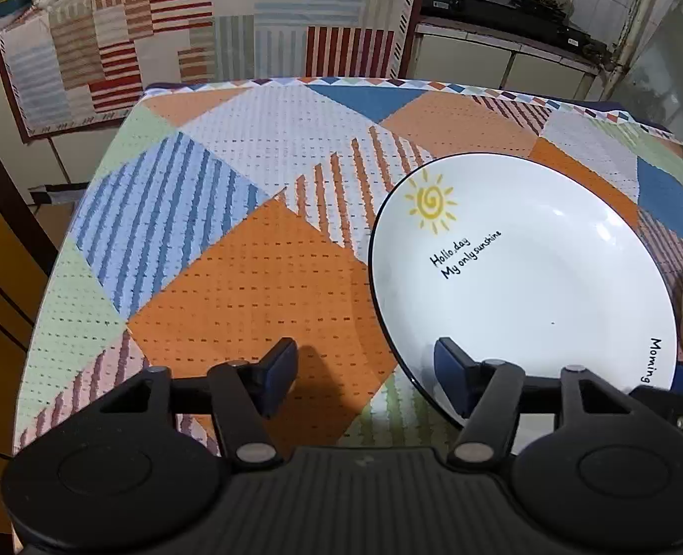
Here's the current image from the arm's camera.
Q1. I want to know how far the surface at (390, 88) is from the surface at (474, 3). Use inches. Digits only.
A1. 36.8

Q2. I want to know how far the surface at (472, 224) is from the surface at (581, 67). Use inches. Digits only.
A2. 50.4

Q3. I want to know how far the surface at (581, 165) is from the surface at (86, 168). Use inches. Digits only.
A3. 57.8

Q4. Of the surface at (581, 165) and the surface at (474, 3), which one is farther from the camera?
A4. surface at (474, 3)

